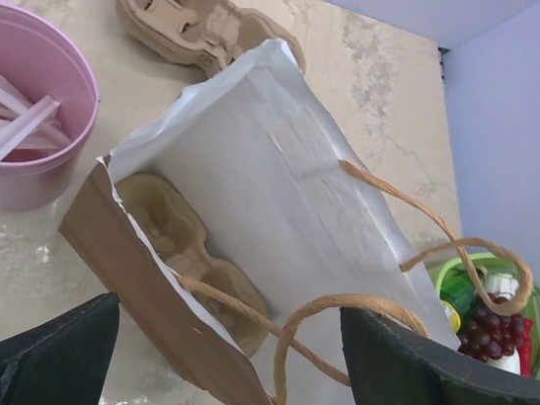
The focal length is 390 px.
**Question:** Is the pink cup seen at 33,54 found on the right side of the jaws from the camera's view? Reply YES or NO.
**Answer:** NO.

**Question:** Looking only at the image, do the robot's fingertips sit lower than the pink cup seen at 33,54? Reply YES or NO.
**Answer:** YES.

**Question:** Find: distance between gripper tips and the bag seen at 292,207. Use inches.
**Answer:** ~5.7 in.

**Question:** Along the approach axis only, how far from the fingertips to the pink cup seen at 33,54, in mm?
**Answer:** ~207 mm.

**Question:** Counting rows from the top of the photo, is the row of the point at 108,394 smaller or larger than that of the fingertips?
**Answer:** Larger.

